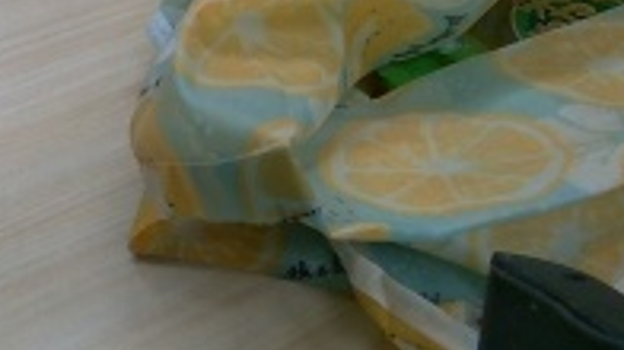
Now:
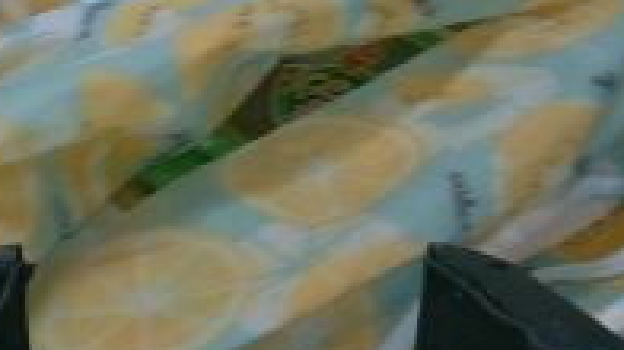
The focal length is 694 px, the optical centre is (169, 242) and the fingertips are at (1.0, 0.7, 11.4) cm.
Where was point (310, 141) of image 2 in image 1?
[593, 42]
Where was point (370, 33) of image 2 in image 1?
out of view
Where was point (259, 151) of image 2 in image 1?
[533, 48]
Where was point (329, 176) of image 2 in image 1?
out of view
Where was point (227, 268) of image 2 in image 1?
[532, 140]
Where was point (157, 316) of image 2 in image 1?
[459, 176]
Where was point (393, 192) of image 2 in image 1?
out of view
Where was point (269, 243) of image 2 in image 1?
[575, 120]
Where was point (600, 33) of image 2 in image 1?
out of view
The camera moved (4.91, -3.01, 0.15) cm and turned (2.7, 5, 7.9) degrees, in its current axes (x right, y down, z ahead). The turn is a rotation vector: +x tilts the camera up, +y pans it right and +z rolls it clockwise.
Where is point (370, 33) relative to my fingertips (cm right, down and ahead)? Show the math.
Match in image 1: out of view, so can't triangulate
Depth ~ 16.7 cm
Right of the camera = (x - centre x) * depth / focal length = (370 - 169) * 16.7 / 694 = 4.8 cm
Down from the camera = (y - centre y) * depth / focal length = (33 - 242) * 16.7 / 694 = -5.0 cm
From the fingertips = (right, down, depth) - fingertips = (4.8, -5.0, 16.7) - (1.0, 0.7, 11.4) = (3.8, -5.7, 5.3) cm
Between the fingers? no
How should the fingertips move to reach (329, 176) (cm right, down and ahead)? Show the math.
Match in image 1: out of view, so can't triangulate
Depth ~ 16.7 cm
Right of the camera = (x - centre x) * depth / focal length = (329 - 169) * 16.7 / 694 = 3.9 cm
Down from the camera = (y - centre y) * depth / focal length = (176 - 242) * 16.7 / 694 = -1.6 cm
From the fingertips = (right, down, depth) - fingertips = (3.9, -1.6, 16.7) - (1.0, 0.7, 11.4) = (2.9, -2.3, 5.3) cm
Between the fingers? no
